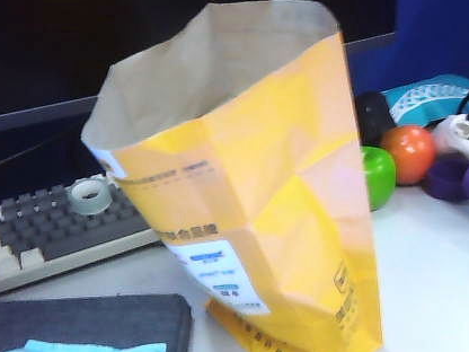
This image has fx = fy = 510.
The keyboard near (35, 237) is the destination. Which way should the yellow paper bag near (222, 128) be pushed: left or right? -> Left
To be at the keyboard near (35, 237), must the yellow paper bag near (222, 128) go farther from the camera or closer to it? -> Farther
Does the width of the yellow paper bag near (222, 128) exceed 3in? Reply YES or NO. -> YES
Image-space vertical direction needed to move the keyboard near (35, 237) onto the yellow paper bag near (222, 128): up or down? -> Up
